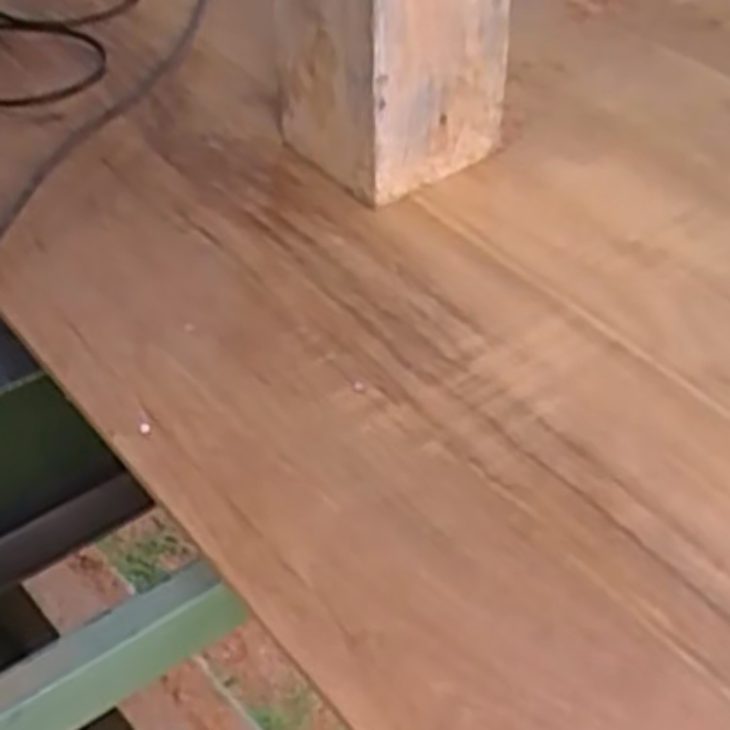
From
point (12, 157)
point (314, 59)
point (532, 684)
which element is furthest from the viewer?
point (12, 157)

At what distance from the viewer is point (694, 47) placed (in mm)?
1087

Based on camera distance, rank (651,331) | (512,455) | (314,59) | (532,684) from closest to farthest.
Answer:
(532,684) < (512,455) < (651,331) < (314,59)

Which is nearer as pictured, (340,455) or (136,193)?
(340,455)

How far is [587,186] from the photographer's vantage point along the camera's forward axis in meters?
0.92

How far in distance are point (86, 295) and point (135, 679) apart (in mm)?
301

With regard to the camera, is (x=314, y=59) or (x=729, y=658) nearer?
(x=729, y=658)

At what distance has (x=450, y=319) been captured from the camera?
807mm

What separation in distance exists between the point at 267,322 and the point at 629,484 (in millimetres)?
286

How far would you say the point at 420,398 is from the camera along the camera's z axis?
74.1cm

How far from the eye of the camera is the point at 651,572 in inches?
24.99

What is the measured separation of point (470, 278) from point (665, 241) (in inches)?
6.18

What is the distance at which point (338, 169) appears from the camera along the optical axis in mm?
935

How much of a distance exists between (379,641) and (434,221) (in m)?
0.40

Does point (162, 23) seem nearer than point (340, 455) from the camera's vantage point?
No

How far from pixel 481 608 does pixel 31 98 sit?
0.67 metres

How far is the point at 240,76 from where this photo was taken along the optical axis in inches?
41.38

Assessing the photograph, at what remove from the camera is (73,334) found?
31.39 inches

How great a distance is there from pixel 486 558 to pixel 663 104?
0.55 meters

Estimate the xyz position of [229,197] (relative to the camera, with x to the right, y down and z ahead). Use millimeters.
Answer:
(-112, -137, 928)

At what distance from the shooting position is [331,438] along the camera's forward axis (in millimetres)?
729

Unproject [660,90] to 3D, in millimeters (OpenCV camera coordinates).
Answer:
(268, -247, 1033)

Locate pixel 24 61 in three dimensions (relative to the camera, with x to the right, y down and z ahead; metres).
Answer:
(-0.328, -0.290, 1.087)
